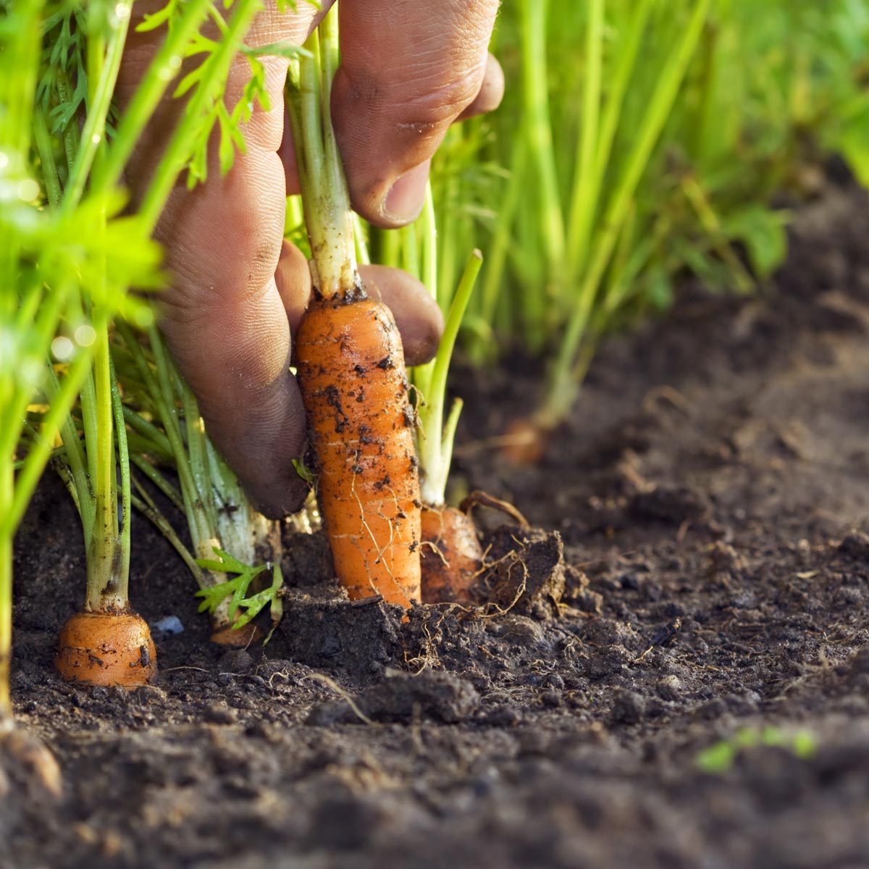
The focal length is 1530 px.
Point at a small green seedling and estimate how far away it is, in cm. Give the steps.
Pixel: (750, 740)
Edge pixels: (694, 759), (813, 736)
Apparent size = √((813 − 694)² + (759 − 736)²) = 121 px
Actual size ≈ 2.0 cm
Depth = focal length × actual size ÷ apparent size = 1530 × 2.0 ÷ 121 = 25.3 cm
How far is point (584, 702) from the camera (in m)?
0.310
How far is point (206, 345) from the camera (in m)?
0.322
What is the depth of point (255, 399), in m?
0.334
